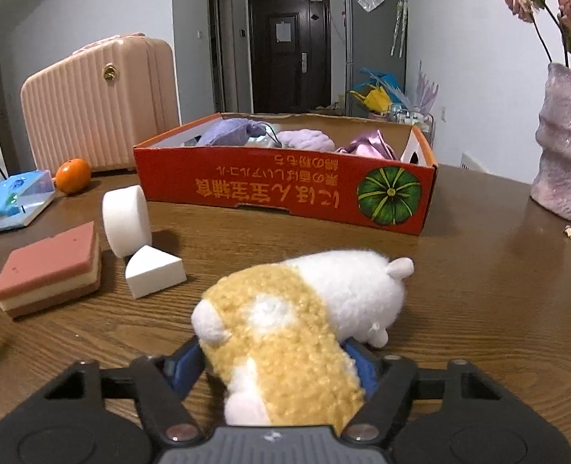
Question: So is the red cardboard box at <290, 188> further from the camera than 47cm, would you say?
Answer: no

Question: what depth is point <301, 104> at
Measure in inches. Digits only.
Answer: 175

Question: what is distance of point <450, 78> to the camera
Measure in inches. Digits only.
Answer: 54

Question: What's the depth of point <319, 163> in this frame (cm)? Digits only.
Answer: 27

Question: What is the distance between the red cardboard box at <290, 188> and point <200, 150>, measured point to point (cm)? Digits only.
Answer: 10

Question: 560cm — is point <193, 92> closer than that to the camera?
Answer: yes

